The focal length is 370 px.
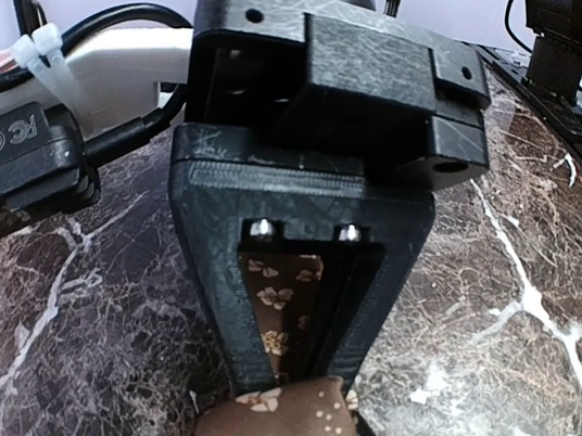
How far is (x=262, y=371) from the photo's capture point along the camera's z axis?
8.5 centimetres

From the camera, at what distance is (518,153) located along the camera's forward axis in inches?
9.62

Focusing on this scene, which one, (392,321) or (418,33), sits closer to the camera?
(418,33)

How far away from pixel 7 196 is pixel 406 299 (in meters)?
0.14

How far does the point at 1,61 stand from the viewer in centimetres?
17.2

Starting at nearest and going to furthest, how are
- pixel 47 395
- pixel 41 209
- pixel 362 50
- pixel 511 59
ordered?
pixel 362 50 < pixel 41 209 < pixel 47 395 < pixel 511 59

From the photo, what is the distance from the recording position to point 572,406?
0.10 m

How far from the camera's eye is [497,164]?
0.754ft

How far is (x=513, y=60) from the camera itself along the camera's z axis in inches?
16.90

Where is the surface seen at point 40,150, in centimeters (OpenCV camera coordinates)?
(-5.8, -1.6, 7.3)

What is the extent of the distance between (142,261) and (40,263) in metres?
0.06

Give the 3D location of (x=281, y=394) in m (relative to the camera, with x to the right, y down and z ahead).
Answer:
(-0.002, 0.040, 0.078)

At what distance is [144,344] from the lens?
0.13m

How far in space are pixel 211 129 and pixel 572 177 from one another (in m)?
0.27

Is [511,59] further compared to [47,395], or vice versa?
[511,59]

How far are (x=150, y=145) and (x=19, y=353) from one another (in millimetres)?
160

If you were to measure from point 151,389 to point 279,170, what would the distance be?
9.1 cm

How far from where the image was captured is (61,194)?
79mm

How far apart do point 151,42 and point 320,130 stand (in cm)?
4.6

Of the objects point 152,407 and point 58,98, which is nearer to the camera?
point 58,98

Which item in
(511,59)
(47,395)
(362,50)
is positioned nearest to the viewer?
(362,50)

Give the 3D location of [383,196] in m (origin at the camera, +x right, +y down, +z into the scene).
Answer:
(0.022, -0.005, 0.088)

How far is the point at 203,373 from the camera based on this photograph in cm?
12.1
